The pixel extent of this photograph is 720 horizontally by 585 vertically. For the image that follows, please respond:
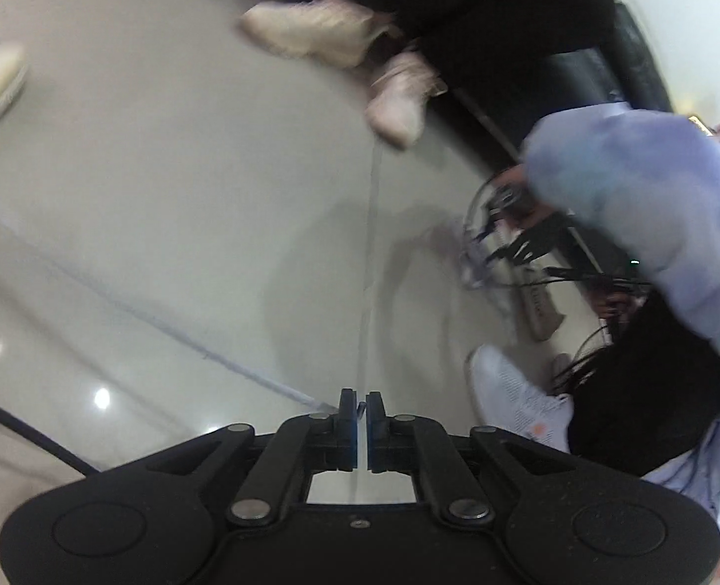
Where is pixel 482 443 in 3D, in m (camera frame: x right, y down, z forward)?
(0.029, 0.035, 0.077)

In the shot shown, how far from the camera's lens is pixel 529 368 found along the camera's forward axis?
0.53m

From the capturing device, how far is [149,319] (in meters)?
0.20

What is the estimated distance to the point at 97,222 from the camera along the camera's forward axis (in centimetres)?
20.0

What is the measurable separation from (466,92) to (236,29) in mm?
429

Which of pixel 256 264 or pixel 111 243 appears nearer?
pixel 111 243

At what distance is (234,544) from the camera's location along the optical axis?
4.6 cm

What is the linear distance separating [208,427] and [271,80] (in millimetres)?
416

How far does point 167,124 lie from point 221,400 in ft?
0.80

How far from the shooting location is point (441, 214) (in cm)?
55.8

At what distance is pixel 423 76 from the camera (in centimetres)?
53.3

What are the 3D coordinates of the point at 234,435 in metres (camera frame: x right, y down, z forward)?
(-0.030, 0.034, 0.080)

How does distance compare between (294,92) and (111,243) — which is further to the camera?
(294,92)

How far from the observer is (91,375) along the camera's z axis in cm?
16.4

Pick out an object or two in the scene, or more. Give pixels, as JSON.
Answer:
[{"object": "lace", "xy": [253, 370]}]

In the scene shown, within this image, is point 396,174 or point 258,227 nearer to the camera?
point 258,227

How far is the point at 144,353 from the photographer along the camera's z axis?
7.61 inches

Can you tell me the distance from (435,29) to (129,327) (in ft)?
2.06
